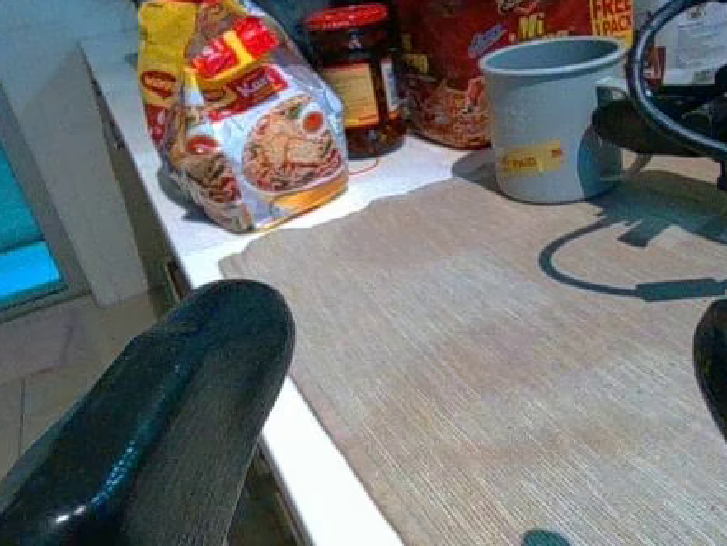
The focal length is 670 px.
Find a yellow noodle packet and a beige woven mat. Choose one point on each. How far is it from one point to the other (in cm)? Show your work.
Yellow noodle packet: at (238, 109), depth ~ 40.7 cm
Beige woven mat: at (561, 373), depth ~ 25.5 cm
Offset across the image ~ 21.4 cm
Depth offset = 40.7 - 25.5 = 15.2 cm
Total distance = sqrt(offset across the image**2 + depth offset**2) = sqrt(21.4**2 + 15.2**2) = 26.2 cm
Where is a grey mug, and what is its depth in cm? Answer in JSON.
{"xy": [553, 114], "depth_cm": 36.3}
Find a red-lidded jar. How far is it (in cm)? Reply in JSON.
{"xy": [355, 75], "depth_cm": 48.9}
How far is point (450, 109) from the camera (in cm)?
49.3
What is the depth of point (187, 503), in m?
0.070
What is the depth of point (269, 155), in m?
0.410
